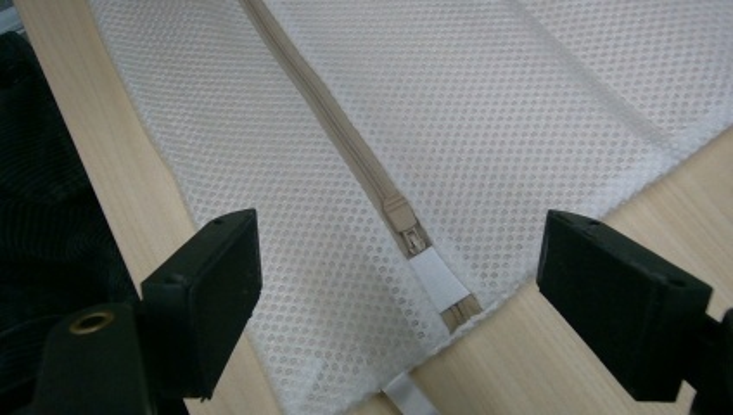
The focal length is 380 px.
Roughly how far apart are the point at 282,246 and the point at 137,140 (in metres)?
0.096

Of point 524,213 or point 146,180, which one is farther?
point 146,180

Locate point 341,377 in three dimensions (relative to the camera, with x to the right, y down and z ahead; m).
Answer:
(-0.010, 0.068, 0.150)

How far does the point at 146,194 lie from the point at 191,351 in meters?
0.143

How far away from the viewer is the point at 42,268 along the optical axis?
0.196m

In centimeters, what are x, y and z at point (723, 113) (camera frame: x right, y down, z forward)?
(15.8, -4.2, 16.6)

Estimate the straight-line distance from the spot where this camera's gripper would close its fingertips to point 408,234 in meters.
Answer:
0.053

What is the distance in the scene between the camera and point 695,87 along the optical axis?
6.71 inches

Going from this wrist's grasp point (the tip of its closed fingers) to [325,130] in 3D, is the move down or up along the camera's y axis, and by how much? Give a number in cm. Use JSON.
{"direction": "up", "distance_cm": 4.3}

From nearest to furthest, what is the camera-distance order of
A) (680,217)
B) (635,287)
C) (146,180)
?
(635,287) → (680,217) → (146,180)

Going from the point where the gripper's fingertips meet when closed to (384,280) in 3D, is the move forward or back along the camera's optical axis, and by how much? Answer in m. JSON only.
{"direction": "forward", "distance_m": 0.047}

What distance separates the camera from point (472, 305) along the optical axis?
153 millimetres

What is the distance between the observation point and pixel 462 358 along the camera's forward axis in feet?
0.488

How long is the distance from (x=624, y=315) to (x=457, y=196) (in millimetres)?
99

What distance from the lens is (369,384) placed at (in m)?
0.149

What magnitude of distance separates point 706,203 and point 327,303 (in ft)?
0.544

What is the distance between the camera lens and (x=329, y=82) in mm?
188

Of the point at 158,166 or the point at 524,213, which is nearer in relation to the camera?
the point at 524,213

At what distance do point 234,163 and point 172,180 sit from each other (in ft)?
0.103

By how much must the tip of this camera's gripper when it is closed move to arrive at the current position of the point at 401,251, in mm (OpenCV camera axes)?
(7, 13, 50)

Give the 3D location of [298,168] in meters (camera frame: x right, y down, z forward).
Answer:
(-0.032, -0.018, 0.177)

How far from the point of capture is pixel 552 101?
6.86 inches

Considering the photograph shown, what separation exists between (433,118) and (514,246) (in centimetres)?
6.9

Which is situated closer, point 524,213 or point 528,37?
point 524,213

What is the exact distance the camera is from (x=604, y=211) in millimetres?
157

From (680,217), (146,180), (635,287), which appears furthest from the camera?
(146,180)

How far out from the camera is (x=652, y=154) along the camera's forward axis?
6.37 inches
